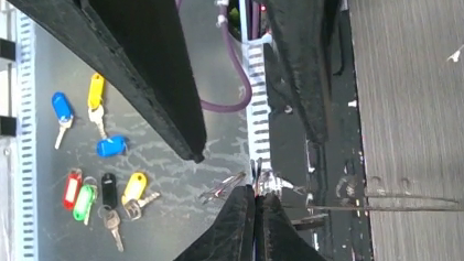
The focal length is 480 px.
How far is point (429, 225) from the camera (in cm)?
46.2
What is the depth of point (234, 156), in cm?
55.0
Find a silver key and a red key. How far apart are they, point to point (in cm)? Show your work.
Silver key: at (136, 204), depth: about 59.6 cm
Red key: at (74, 181), depth: about 63.7 cm
Offset in the image plane: about 9.7 cm
Depth offset = 63.7 - 59.6 = 4.1 cm
Straight-line distance = sqrt(offset in the image plane^2 + depth offset^2) = sqrt(9.7^2 + 4.1^2) = 10.5 cm
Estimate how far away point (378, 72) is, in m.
0.494
